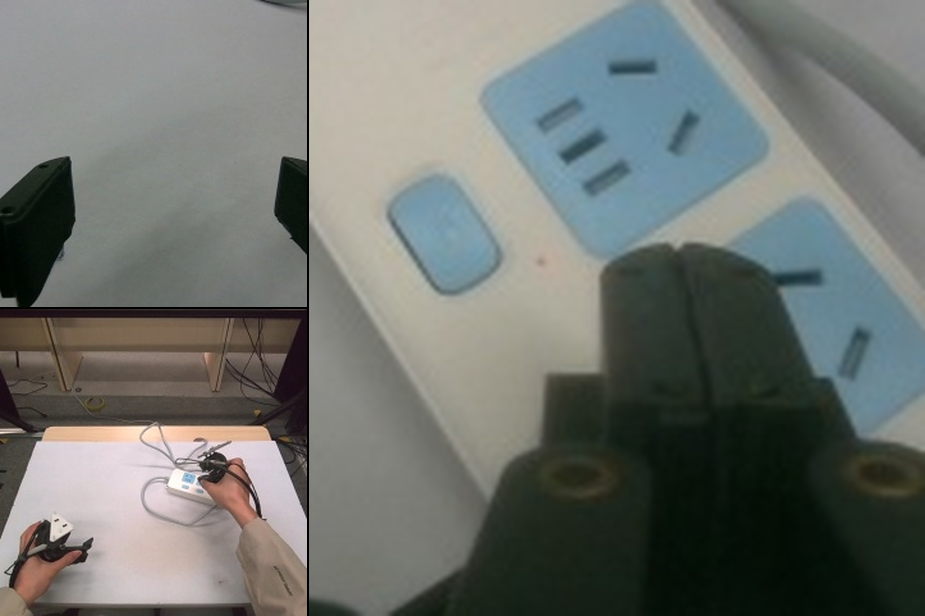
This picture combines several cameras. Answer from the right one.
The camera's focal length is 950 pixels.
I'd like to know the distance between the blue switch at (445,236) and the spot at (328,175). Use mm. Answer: 21 millimeters
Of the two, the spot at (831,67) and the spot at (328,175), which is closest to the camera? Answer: the spot at (328,175)
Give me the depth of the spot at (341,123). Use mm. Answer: 143 millimeters
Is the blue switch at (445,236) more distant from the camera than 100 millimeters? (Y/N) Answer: Y
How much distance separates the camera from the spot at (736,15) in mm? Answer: 183 millimeters
